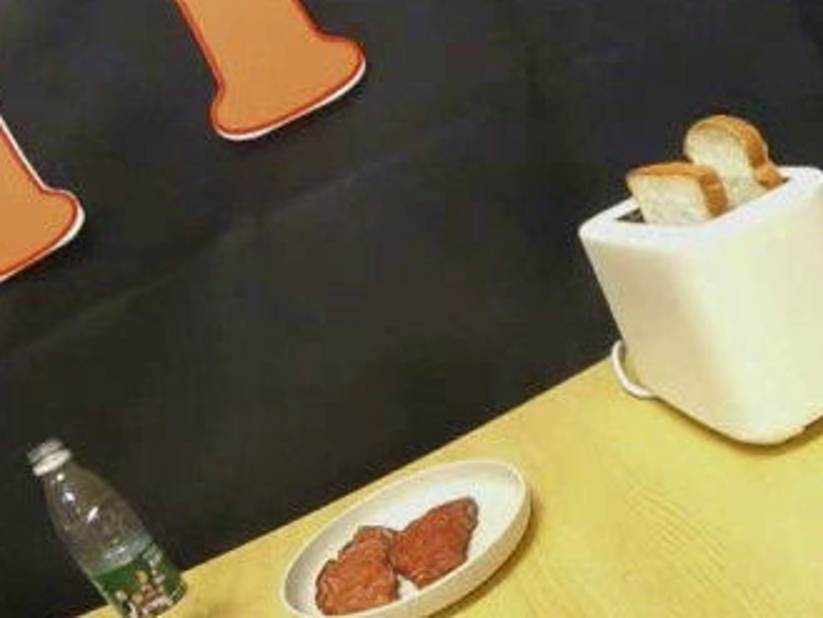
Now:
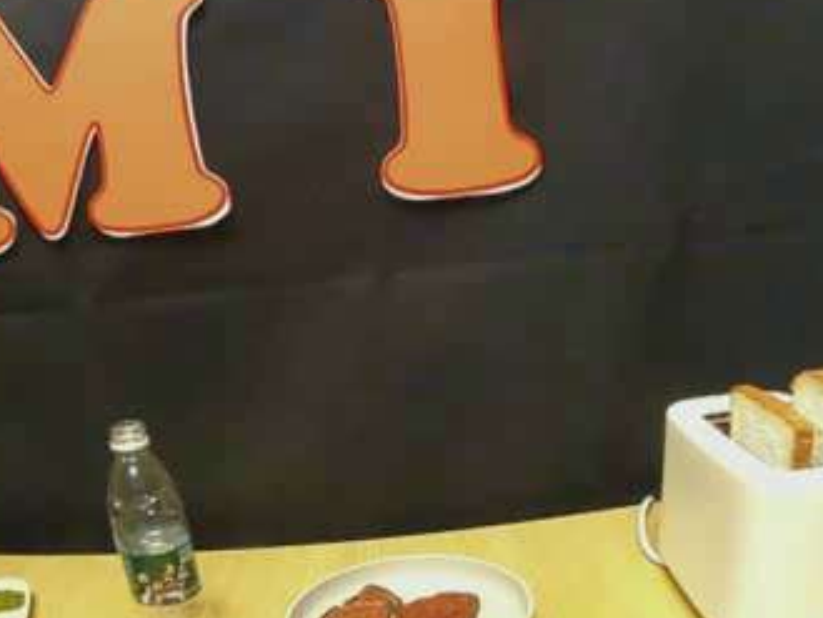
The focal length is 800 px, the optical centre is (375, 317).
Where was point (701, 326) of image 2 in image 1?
[589, 150]
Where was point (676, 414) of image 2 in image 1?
[589, 230]
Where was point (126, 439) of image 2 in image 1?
[46, 460]
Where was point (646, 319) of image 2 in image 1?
[532, 165]
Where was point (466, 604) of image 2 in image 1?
[461, 509]
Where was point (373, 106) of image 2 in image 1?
[180, 65]
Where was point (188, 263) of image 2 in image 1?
[71, 285]
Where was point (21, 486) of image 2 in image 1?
[20, 564]
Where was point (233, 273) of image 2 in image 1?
[117, 277]
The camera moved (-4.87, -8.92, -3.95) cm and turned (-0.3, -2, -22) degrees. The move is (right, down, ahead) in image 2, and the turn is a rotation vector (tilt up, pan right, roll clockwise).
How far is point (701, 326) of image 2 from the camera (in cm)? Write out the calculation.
Match in image 1: (589, 150)
Lens distortion: too large to triangulate
Estimated depth ~ 80.9 cm
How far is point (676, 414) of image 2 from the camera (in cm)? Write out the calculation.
Match in image 1: (589, 230)
Lens distortion: too large to triangulate
Estimated depth ~ 59.0 cm
